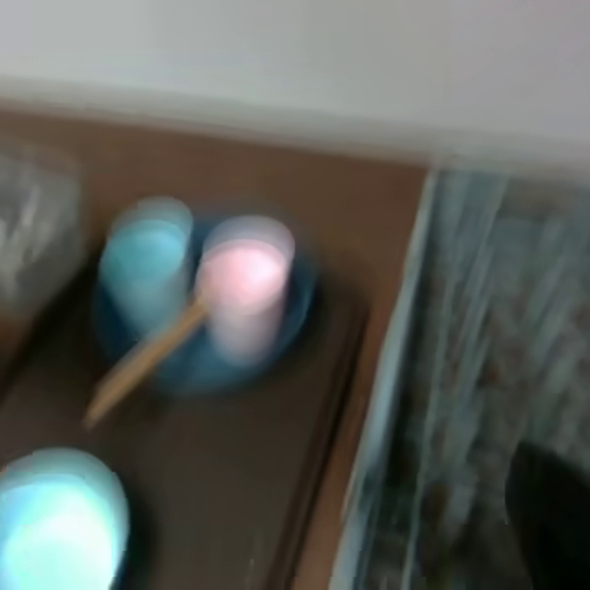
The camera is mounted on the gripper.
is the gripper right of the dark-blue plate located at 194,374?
yes

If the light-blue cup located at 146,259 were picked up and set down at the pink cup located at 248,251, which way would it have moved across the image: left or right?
right

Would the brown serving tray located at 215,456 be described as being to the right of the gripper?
no

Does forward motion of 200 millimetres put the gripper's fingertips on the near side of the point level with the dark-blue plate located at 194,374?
yes

